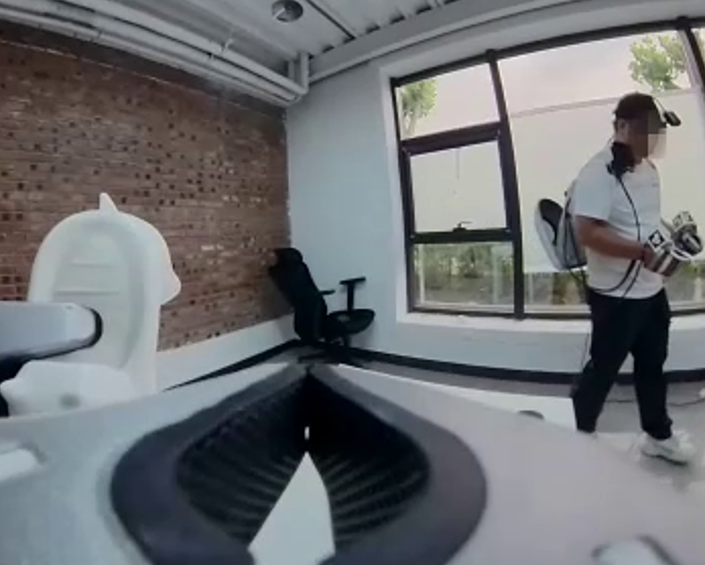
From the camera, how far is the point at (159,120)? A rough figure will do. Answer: About 1.7 m.
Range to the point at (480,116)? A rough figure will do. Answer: That's 2.2 m.
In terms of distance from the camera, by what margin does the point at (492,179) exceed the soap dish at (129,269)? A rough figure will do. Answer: Roughly 2.1 m.
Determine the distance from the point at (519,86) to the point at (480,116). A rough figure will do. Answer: Just about 0.4 m.
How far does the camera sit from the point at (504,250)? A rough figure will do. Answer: Roughly 2.4 m from the viewpoint.
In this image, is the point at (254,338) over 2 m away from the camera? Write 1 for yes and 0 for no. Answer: 1
